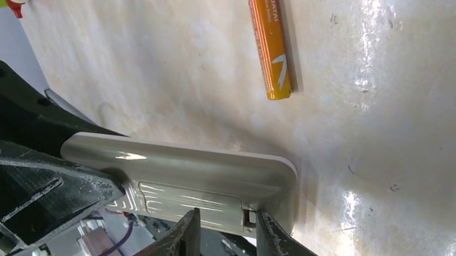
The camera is 98mm above the tabletop.
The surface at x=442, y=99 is 0mm above the tabletop.
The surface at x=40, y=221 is 103mm above the tabletop.
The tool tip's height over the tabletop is 34mm.
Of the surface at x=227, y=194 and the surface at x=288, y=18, the surface at x=227, y=194 is higher.
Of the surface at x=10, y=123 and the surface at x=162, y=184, the surface at x=162, y=184 is lower.
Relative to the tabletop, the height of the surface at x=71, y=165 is 78mm.
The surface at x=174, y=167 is 41mm above the tabletop.
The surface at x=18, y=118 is 88mm above the tabletop.
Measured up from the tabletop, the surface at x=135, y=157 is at 52mm.
